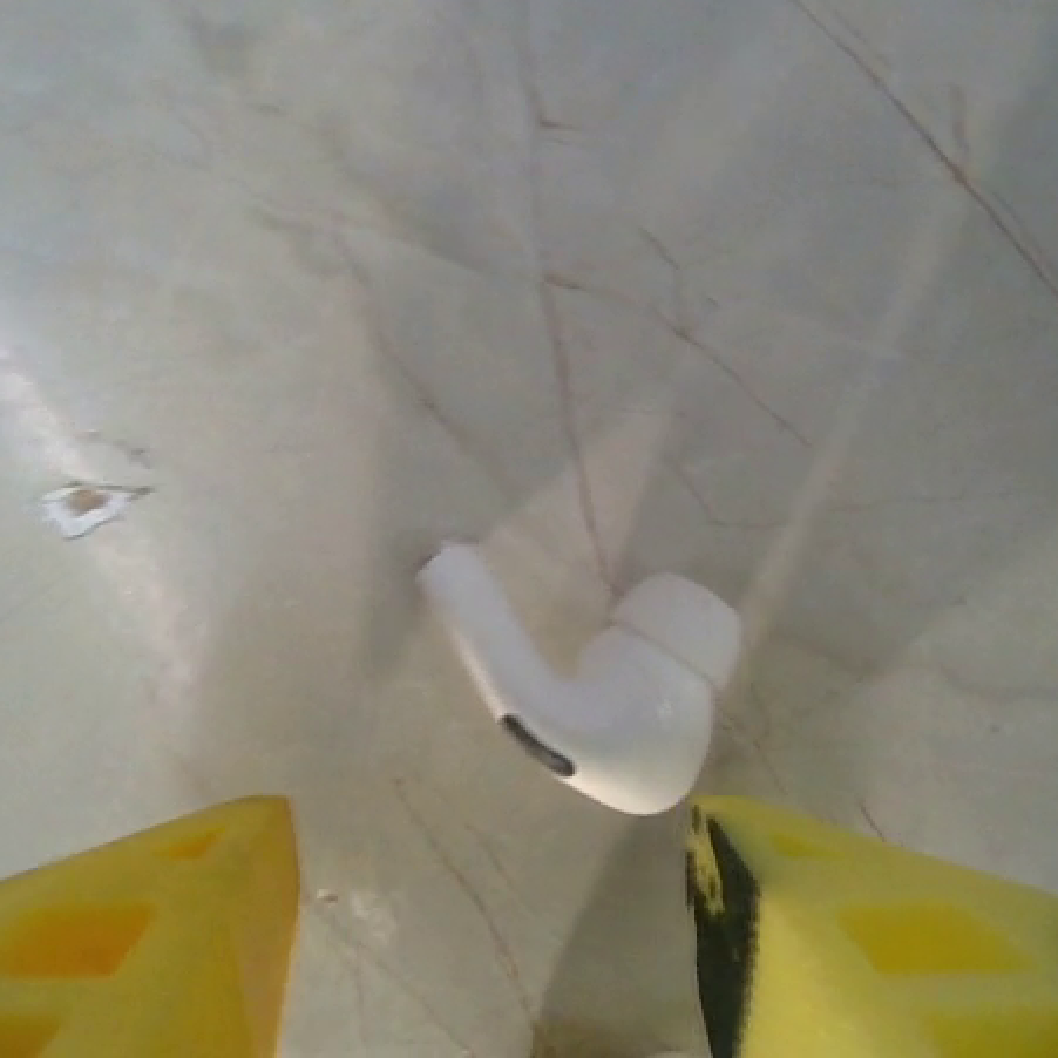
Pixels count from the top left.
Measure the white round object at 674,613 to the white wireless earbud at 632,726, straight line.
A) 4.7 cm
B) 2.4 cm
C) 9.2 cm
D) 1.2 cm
D
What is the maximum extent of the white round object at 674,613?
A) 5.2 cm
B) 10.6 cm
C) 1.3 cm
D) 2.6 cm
C
